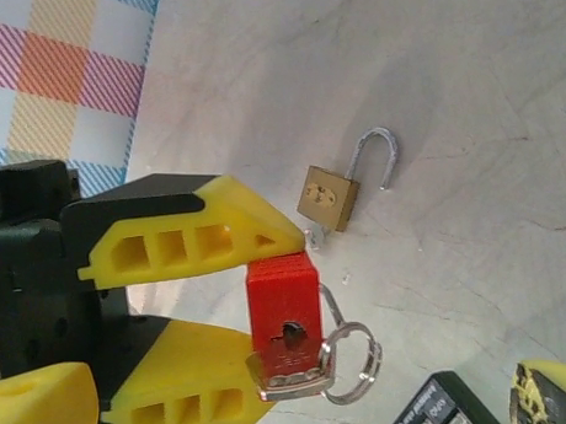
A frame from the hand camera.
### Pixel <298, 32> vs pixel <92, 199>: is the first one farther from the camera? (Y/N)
Y

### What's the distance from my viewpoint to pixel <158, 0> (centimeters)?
80.0 cm

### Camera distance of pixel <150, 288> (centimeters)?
64.5 cm

